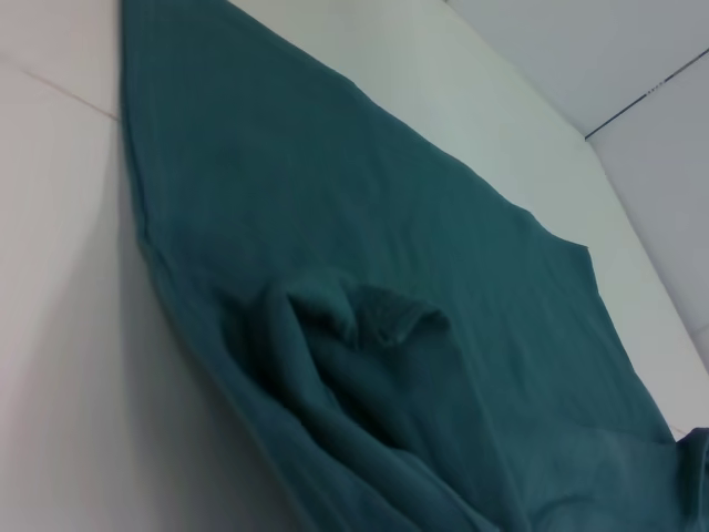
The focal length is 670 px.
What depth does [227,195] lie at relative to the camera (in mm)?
315

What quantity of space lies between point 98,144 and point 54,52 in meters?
0.047

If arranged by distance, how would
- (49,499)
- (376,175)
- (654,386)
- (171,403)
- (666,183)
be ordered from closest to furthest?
1. (49,499)
2. (171,403)
3. (376,175)
4. (654,386)
5. (666,183)

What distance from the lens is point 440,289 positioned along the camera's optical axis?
42.4cm

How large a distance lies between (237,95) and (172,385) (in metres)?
0.189

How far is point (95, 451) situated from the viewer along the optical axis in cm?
20.4

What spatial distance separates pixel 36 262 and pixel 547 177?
0.661 metres

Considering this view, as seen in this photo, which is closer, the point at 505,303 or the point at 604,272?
the point at 505,303

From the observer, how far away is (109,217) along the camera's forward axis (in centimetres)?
25.7

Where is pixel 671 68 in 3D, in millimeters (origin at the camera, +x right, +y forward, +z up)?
(477, 1000, 297)

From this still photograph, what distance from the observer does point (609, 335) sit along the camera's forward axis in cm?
61.2

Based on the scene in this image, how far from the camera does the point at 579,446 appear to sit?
17.52 inches

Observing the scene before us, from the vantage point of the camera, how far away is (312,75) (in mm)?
450

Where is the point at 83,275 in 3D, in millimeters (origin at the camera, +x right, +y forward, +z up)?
(-91, 235, -2)

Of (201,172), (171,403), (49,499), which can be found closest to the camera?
(49,499)

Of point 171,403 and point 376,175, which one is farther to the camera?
point 376,175

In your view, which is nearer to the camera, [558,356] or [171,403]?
[171,403]

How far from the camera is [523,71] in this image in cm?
96.6

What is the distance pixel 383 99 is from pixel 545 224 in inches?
9.37

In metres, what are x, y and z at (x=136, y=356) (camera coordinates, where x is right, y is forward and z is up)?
(-0.072, 0.233, -0.030)

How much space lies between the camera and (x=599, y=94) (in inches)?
40.32

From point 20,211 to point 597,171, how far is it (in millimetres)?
933

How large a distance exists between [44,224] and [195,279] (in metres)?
0.060
